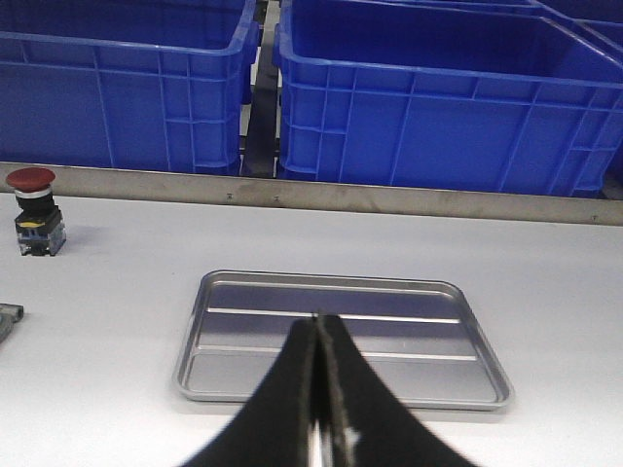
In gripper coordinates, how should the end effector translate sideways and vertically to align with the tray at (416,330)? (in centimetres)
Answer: Right 8.6 centimeters, down 15.7 centimeters
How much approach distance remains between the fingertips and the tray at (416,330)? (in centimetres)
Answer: 25.1 centimeters
